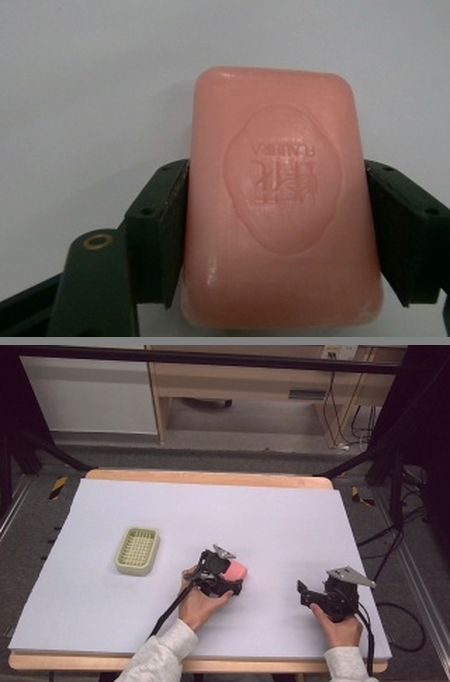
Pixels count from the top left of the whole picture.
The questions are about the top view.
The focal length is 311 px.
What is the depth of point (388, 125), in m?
0.134
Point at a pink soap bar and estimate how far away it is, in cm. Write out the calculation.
Location: (282, 201)
Edges: (189, 197), (367, 197)
Apparent size = 367 - 189 = 178 px
Actual size ~ 4.7 cm
Depth = focal length * actual size / apparent size = 311 * 4.7 / 178 = 8.2 cm
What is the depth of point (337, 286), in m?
0.075
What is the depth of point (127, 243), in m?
0.066
